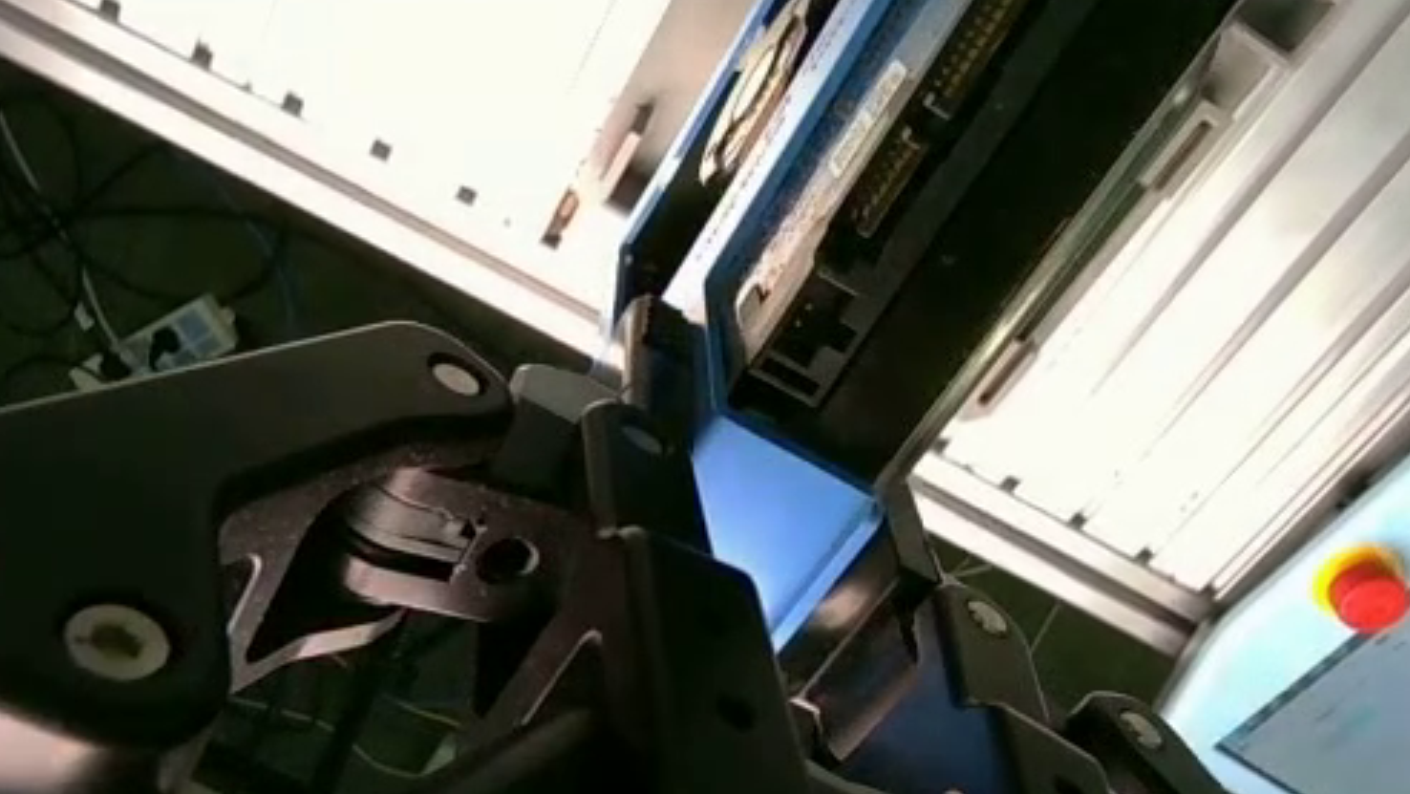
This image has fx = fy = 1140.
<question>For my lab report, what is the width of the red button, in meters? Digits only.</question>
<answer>0.032</answer>
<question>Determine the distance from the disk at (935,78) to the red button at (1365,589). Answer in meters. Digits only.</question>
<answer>0.462</answer>
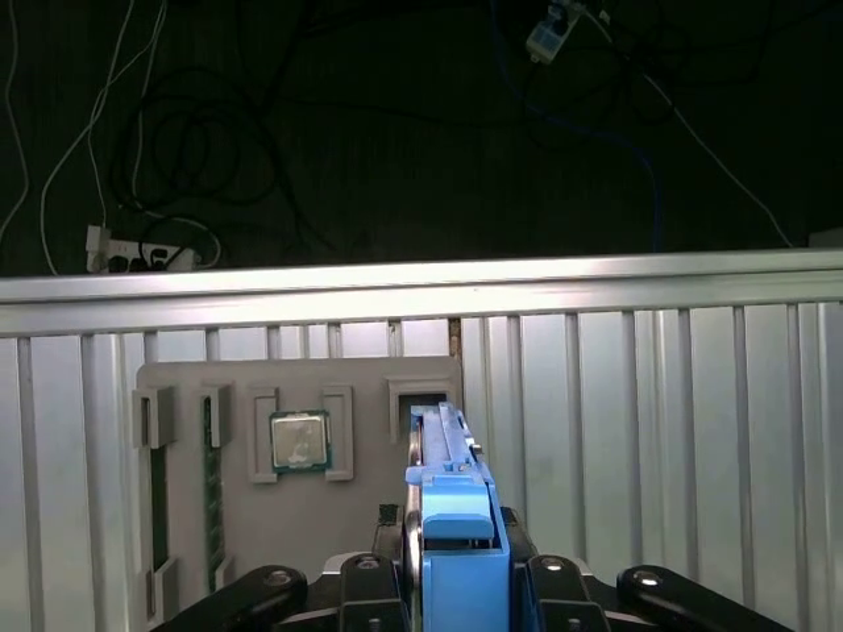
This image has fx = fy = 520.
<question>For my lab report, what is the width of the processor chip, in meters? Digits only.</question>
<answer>0.037</answer>
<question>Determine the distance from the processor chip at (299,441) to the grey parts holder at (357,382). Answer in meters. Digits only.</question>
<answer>0.051</answer>
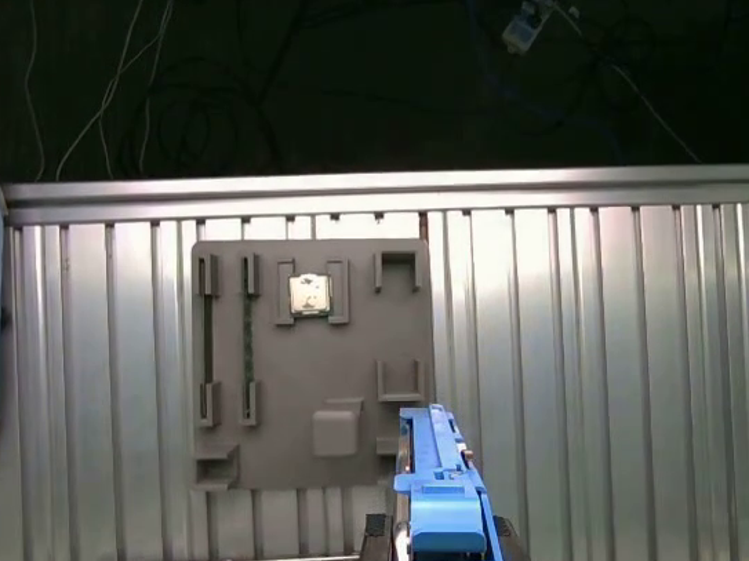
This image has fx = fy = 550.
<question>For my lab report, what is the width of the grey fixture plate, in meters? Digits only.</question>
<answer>0.207</answer>
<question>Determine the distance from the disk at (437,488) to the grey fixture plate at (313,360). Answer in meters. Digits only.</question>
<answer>0.347</answer>
